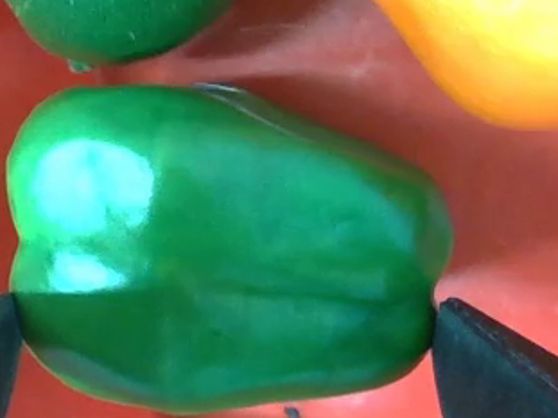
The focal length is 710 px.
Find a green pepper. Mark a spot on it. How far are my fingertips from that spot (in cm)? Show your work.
Where the fingertips would meet: at (222, 315), depth ≈ 14.9 cm
Green pepper: at (223, 253), depth ≈ 12.8 cm
Forward = object depth - fingertip depth = 12.8 - 14.9 = -2.1 cm
Right of the fingertips ≈ 0.1 cm
Down from the fingertips ≈ -1.4 cm
Straight-line distance = √(forward² + right² + down²) = √((-2.1)² + 0.1² + (-1.4)²) = 2.5 cm
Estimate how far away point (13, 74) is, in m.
0.170
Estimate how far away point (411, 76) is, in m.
0.170
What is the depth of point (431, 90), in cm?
17.0
